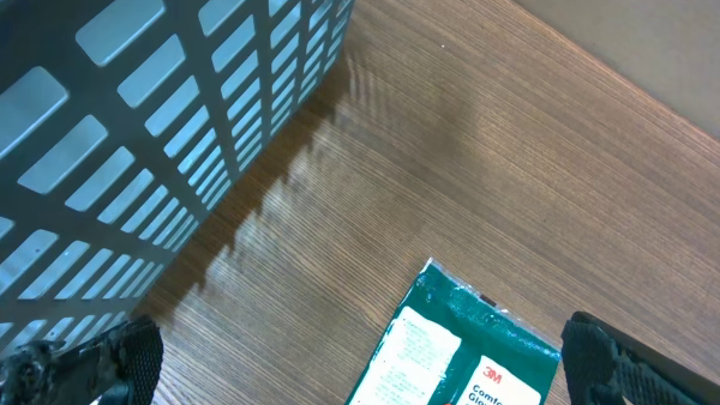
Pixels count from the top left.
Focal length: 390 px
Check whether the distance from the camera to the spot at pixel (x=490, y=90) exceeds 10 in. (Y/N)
Y
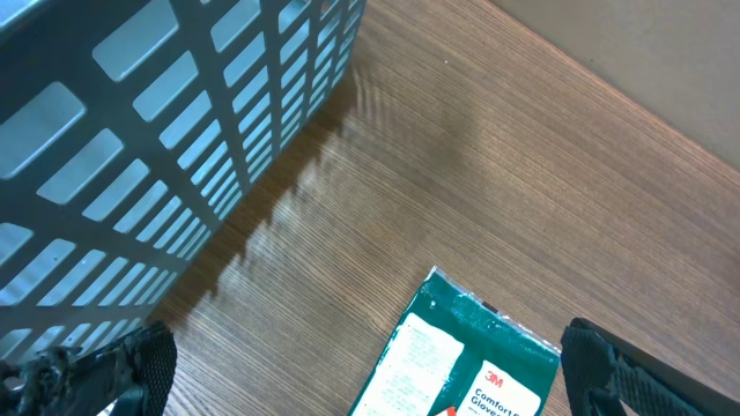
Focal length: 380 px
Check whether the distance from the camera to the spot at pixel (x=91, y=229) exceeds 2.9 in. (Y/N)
Y
